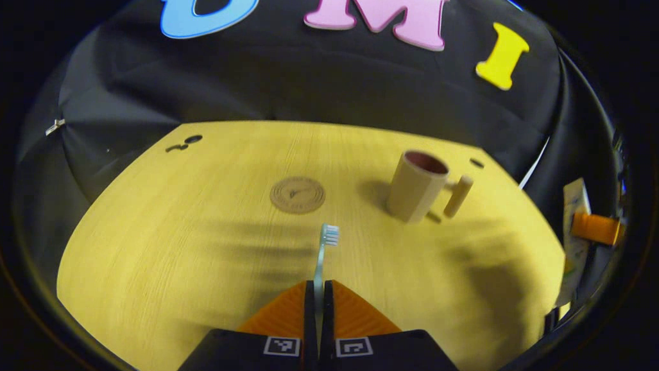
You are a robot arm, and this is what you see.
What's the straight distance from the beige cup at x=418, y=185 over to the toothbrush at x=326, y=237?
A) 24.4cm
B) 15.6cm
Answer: B)
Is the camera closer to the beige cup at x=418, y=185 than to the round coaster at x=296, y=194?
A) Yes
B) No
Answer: A)
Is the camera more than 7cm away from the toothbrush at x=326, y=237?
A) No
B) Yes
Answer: B)
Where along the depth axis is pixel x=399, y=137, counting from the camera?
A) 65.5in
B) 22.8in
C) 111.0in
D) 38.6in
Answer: B)
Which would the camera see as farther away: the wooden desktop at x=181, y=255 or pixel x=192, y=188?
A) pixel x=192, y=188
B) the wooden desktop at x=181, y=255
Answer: A)
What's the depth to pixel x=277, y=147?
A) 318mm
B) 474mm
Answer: B)
